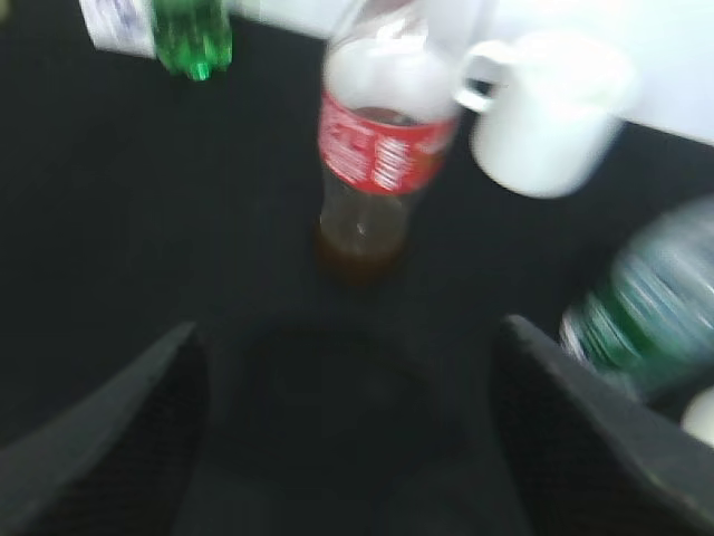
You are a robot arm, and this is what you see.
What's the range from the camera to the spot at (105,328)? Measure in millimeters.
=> 315
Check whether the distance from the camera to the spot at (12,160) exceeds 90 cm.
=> no
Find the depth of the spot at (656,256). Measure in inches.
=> 10.0
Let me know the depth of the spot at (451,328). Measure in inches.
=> 12.7
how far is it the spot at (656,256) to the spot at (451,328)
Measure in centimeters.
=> 11.6
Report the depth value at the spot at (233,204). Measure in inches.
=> 14.2
